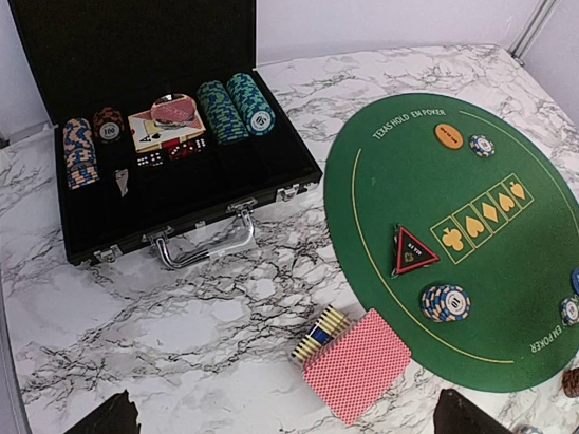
The green felt sits toward which compass direction, west or east, if this photo was taken with the camera level and looking north? -> east
To push the green felt off the nearer of the photo's left and right edges, which side of it do I poke, left or right? -> left
